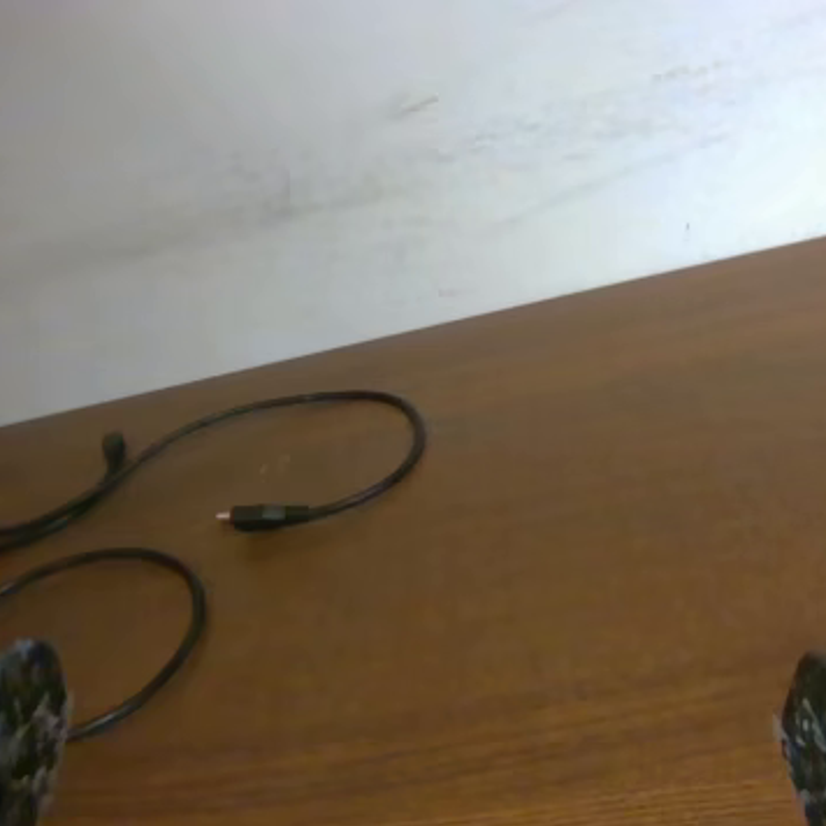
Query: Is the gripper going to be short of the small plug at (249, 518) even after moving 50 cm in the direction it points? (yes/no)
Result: No.
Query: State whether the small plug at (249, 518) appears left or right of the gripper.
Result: left
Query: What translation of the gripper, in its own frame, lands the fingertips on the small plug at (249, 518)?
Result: Left by 10.9 cm, down by 16.8 cm, forward by 29.0 cm.
